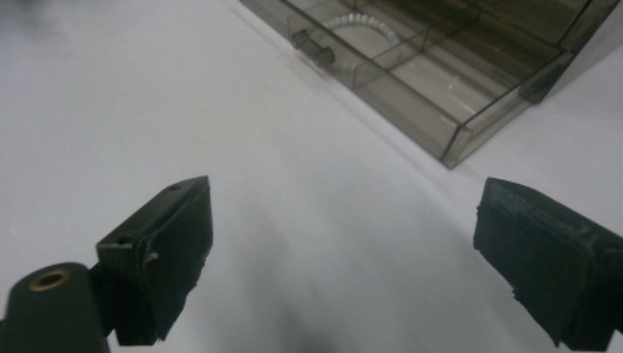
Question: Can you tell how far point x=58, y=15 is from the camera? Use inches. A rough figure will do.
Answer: 10 in.

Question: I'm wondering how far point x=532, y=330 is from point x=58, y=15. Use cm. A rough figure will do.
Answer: 38 cm.

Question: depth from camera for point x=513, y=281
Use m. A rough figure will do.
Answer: 0.08 m.

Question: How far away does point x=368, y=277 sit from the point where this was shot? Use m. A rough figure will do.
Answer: 0.14 m.

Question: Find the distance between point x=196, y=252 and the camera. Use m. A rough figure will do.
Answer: 0.08 m.

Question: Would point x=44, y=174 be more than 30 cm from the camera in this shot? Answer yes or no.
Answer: No.

